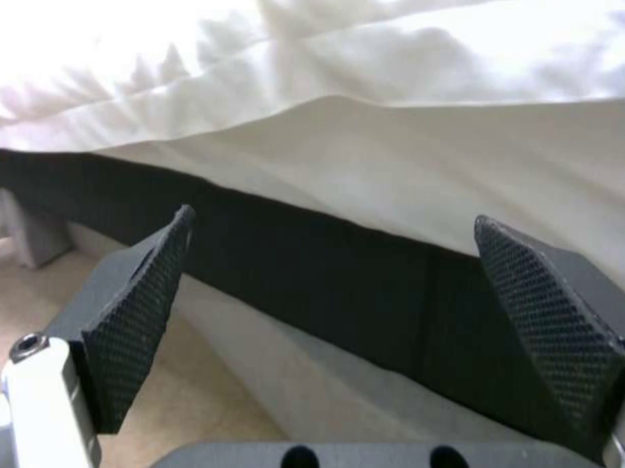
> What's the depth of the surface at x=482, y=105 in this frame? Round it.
It's about 0.19 m away.
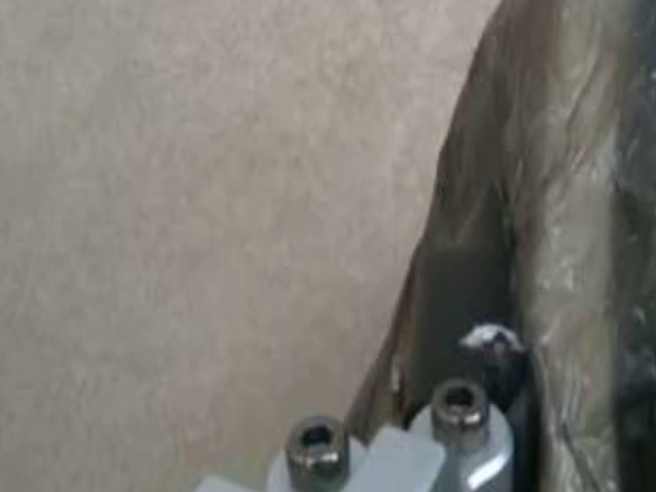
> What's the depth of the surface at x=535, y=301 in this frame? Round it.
It's about 0.11 m away.
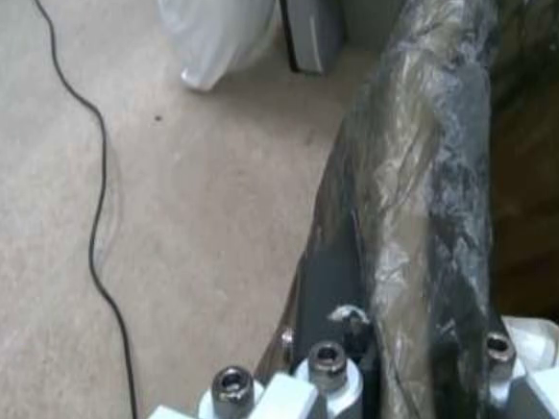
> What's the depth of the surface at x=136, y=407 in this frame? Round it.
It's about 0.57 m away.
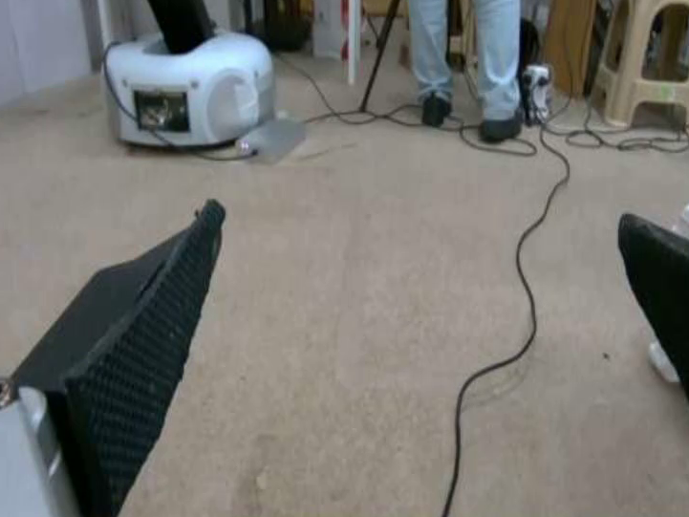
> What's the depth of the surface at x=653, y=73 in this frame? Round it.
It's about 1.85 m away.
